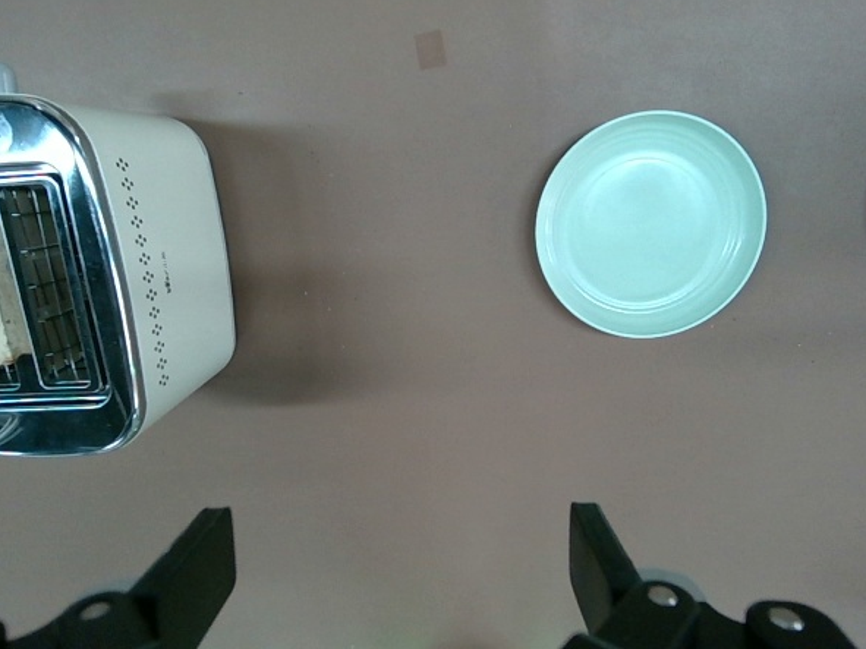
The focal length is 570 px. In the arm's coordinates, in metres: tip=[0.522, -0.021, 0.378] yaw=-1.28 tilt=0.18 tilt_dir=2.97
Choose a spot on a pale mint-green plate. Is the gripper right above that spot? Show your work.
Pale mint-green plate: pixel (649, 232)
Spot straight below the gripper: (463, 267)
Error right in the picture ≈ 0.170 m
Error up in the picture ≈ 0.033 m
Picture right, in the arm's axes = (cos(yaw), sin(yaw)) = (cos(-1.28), sin(-1.28)) = (0.287, -0.958)
Picture up, in the arm's axes = (-sin(yaw), cos(yaw)) = (0.958, 0.287)
Move = error right × picture right + error up × picture up = 0.170 × (0.287, -0.958) + 0.033 × (0.958, 0.287) = (0.080, -0.153) m
New position = tip + move = (0.522, -0.021) + (0.080, -0.153) = (0.602, -0.174) m
Length of the move = √(0.080² + (-0.153)²) = 0.173 m
Lined up (within 0.02 m)? 0.173 ≥ 0.02, so no
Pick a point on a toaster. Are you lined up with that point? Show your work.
Toaster: pixel (100, 311)
Spot straight below the gripper: (463, 267)
Error right in the picture ≈ -0.237 m
Error up in the picture ≈ 0.007 m (as if seen from straight overhead; perspective puts the point's pixel below the landing spot)
Picture right, in the arm's axes = (cos(yaw), sin(yaw)) = (cos(-1.28), sin(-1.28)) = (0.287, -0.958)
Picture up, in the arm's axes = (-sin(yaw), cos(yaw)) = (0.958, 0.287)
Move = error right × picture right + error up × picture up = -0.237 × (0.287, -0.958) + 0.007 × (0.958, 0.287) = (-0.061, 0.229) m
New position = tip + move = (0.522, -0.021) + (-0.061, 0.229) = (0.461, 0.208) m
Length of the move = √((-0.061)² + 0.229²) = 0.237 m
Lined up (within 0.02 m)? 0.237 ≥ 0.02, so no
